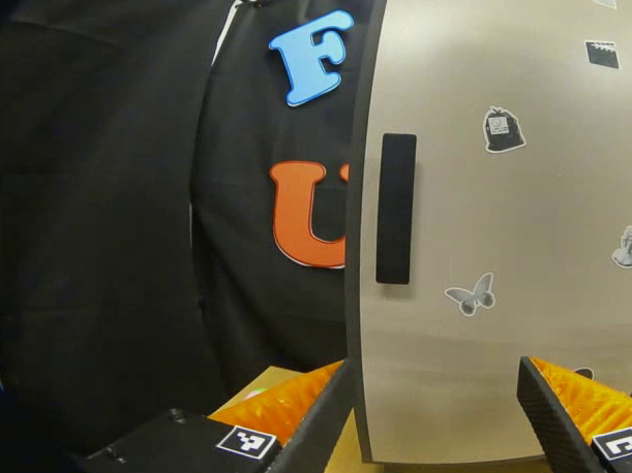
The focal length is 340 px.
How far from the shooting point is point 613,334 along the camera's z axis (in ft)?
0.780

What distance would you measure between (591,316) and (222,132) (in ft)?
3.095

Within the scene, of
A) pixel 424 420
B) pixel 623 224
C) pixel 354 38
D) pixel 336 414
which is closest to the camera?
pixel 336 414

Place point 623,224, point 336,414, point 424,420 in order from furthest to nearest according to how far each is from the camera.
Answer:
point 424,420
point 623,224
point 336,414

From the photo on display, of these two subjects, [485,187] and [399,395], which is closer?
[485,187]

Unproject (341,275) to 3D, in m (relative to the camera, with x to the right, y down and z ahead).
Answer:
(0.058, 0.103, 0.778)

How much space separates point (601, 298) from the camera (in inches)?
9.54

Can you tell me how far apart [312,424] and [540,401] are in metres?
0.089

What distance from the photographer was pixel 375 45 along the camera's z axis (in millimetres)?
303

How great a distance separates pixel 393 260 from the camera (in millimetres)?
311

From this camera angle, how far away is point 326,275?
0.792m

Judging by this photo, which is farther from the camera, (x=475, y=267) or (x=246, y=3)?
(x=246, y=3)

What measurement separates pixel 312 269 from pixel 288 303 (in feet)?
0.409

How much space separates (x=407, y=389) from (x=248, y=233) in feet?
2.069

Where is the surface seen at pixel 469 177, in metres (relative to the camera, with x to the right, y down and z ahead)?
(0.142, -0.065, 0.282)

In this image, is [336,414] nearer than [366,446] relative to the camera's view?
Yes

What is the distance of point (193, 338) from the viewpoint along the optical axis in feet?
2.942

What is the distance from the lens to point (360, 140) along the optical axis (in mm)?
314

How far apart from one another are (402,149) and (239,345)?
82.6 cm

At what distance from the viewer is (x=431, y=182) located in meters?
0.295

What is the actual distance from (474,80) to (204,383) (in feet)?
3.538

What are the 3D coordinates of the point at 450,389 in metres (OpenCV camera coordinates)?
(0.132, 0.198, 0.311)

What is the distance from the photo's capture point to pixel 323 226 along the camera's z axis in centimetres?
78.8
